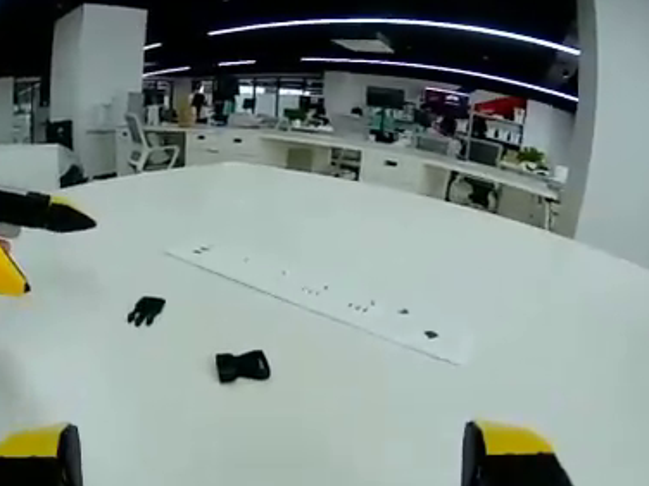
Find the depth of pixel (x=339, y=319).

Approximately 25.6 centimeters.

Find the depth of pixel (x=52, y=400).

Approximately 13.4 centimeters.

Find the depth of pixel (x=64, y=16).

Approximately 321.1 centimeters.

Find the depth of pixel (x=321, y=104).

Approximately 511.8 centimeters.

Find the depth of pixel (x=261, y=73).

Approximately 517.8 centimeters.

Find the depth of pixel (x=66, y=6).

Approximately 307.1 centimeters.

